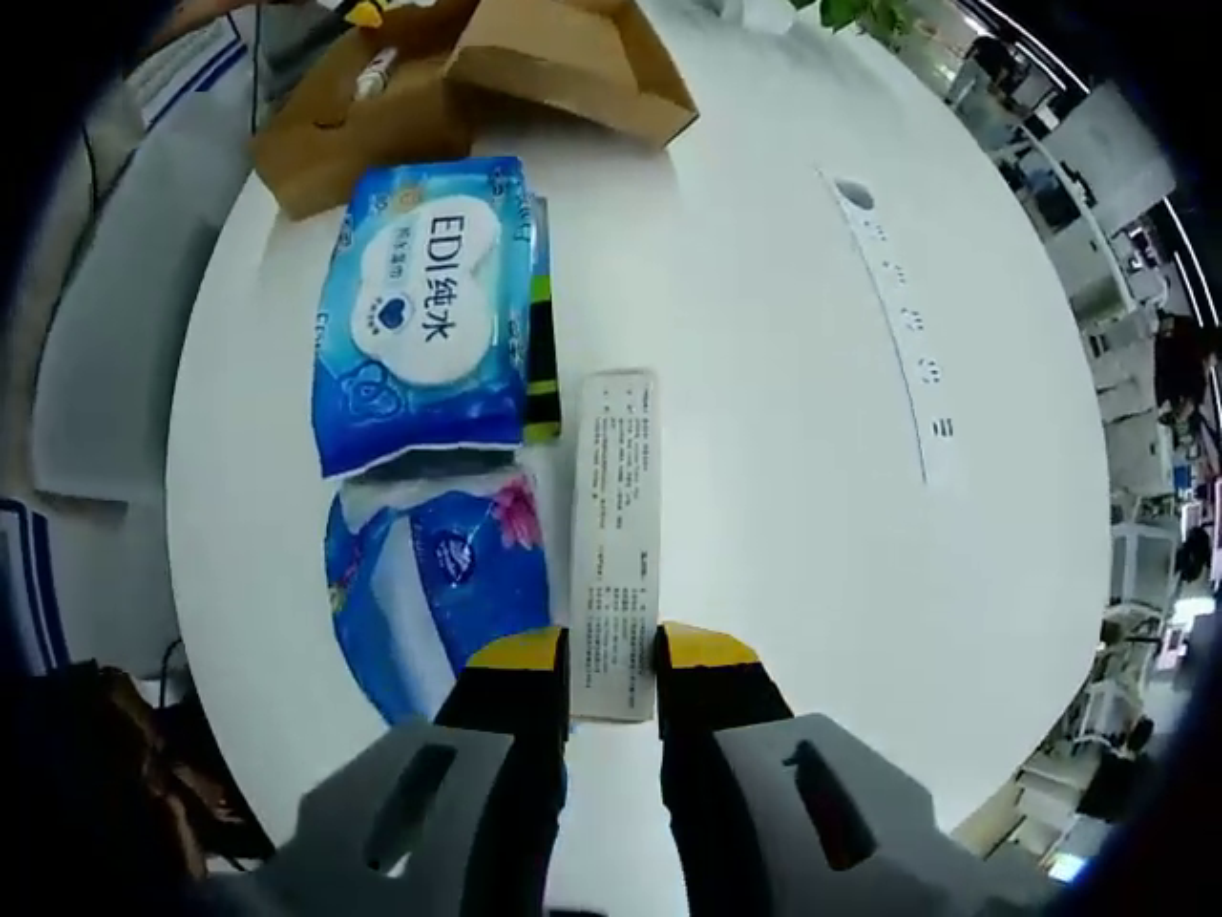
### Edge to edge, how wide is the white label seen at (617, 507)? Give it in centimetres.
Around 2.6 centimetres.

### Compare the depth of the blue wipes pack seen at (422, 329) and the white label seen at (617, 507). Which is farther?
The blue wipes pack.

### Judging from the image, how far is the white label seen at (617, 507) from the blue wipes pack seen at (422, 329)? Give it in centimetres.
Around 12.0 centimetres.

